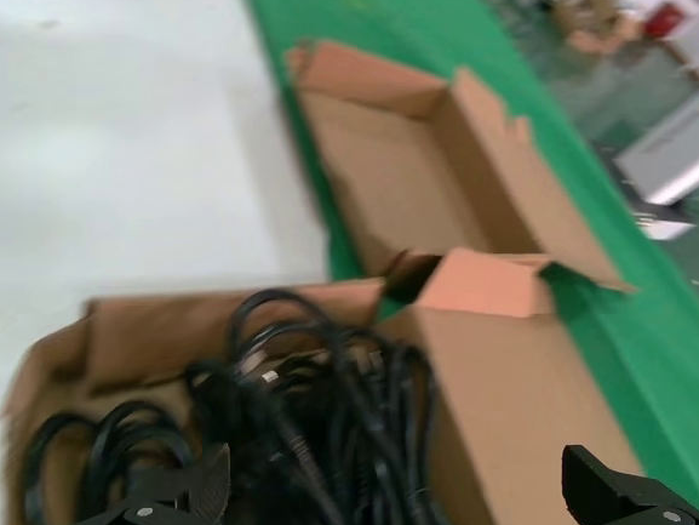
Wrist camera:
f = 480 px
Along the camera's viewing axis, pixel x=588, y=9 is 453 cm out.
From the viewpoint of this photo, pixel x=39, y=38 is 37 cm away.
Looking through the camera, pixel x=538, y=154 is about 69 cm away.
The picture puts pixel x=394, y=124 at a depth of 53 cm.
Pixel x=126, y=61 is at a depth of 40 cm.
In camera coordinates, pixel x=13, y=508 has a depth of 18 cm.
